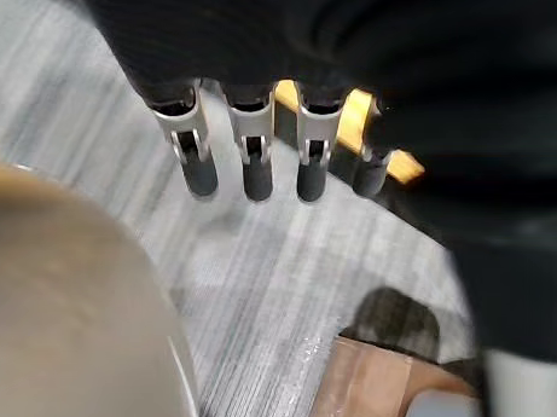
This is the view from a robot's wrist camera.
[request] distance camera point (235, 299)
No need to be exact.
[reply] Close to 55 centimeters.
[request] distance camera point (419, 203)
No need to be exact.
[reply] Close to 7 centimeters.
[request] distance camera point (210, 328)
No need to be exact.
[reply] Close to 53 centimeters.
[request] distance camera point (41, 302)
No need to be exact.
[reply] Close to 17 centimeters.
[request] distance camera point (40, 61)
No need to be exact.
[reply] Close to 51 centimeters.
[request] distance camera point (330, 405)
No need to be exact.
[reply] Close to 51 centimeters.
